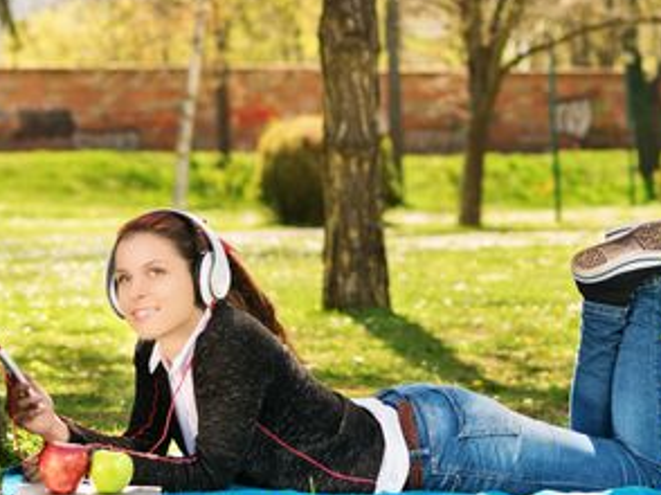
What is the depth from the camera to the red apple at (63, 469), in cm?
587.9
